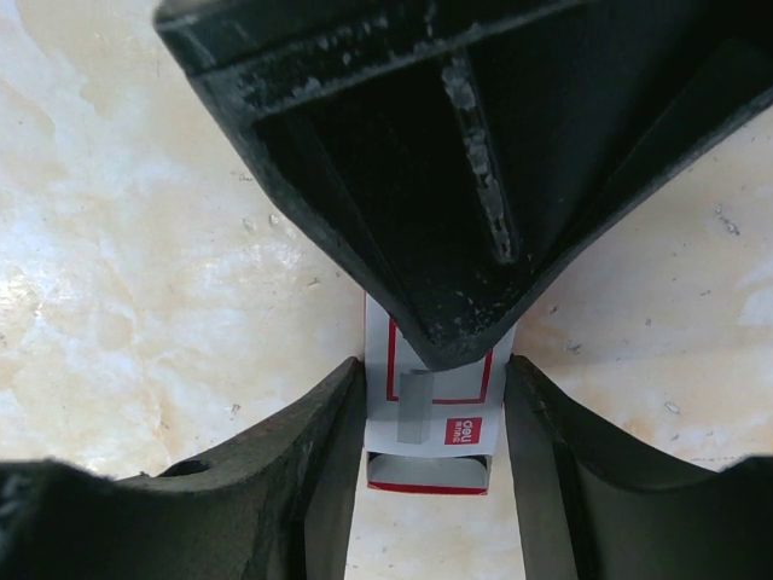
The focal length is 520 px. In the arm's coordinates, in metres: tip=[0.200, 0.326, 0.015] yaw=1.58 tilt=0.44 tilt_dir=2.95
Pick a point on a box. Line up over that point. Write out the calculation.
Box: at (431, 410)
Where the gripper would land: (438, 365)
Gap right in the image: about -0.002 m
Gap up in the image: about -0.008 m
Image right, in the arm's axes = (cos(yaw), sin(yaw)) = (cos(1.58), sin(1.58)) = (-0.009, 1.000)
Image up, in the arm's axes = (-sin(yaw), cos(yaw)) = (-1.000, -0.009)
Move = gap right * image right + gap up * image up = -0.002 * (-0.009, 1.000) + (-0.008) * (-1.000, -0.009) = (0.008, -0.002) m
Goal = tip + move = (0.200, 0.326) + (0.008, -0.002) = (0.208, 0.324) m
Length of the move = sqrt(0.008^2 + (-0.002)^2) = 0.008 m
Lined up already (within 0.02 m)? 0.008 < 0.02, so yes
